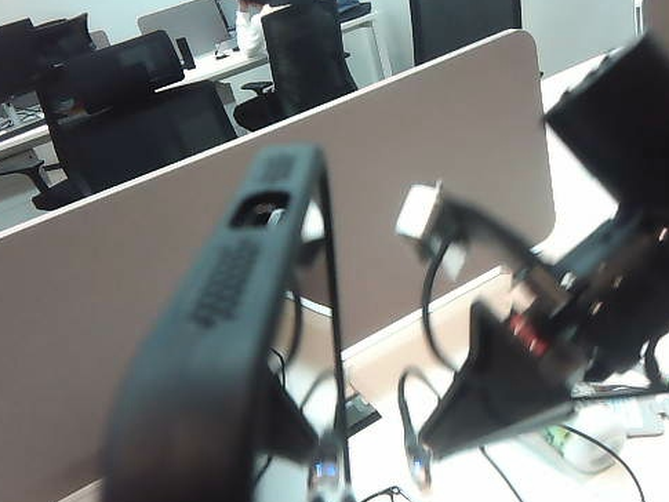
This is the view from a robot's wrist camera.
The depth at the charger plug located at column 422, row 214 is 0.33 meters.
The black phone located at column 225, row 392 is at a depth of 0.05 meters.
Relative to the camera, the spot at column 196, row 413 sits at a depth of 0.05 meters.
From the lens, the spot at column 152, row 86 is about 2.11 meters away.
Between the black phone located at column 225, row 392 and the charger plug located at column 422, row 214, the distance is 0.28 meters.
The distance from the camera to the spot at column 455, row 6 is 2.58 meters.
The z-distance from the camera to the spot at column 491, row 83 is 0.85 meters.
